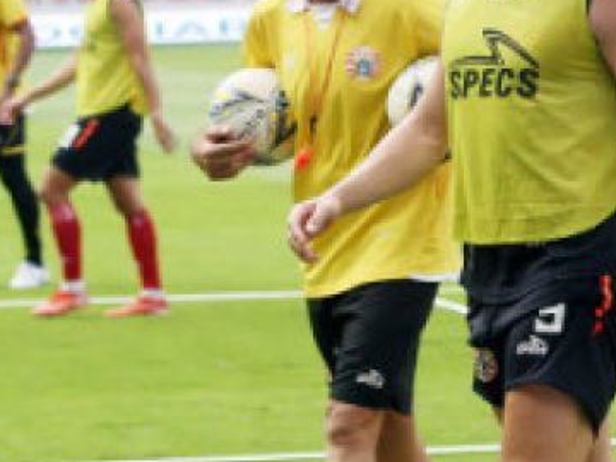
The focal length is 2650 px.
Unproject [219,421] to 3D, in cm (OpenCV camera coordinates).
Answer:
(-39, 85, 1184)

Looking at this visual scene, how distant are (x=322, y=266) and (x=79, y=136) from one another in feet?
26.0

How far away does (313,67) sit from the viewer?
8.09 metres

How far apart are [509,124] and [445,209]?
4.73 ft

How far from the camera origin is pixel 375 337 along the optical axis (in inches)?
304

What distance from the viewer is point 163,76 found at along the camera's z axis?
39.3 metres

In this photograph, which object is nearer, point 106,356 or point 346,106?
point 346,106

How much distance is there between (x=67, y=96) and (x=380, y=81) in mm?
29057

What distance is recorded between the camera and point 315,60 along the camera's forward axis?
8.09 metres

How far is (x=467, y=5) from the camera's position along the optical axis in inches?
263

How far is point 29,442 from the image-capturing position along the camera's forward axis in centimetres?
1137

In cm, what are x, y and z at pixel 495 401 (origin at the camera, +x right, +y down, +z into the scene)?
(47, 43, 671)

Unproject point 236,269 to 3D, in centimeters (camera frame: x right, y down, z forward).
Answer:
(-47, 26, 1770)

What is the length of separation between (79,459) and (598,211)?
4819 millimetres

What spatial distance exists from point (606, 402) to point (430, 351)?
7494 mm

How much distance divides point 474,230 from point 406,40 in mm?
1519

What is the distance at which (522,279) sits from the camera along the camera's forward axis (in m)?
6.59

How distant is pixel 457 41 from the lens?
6.69m

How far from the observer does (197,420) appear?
1190 centimetres
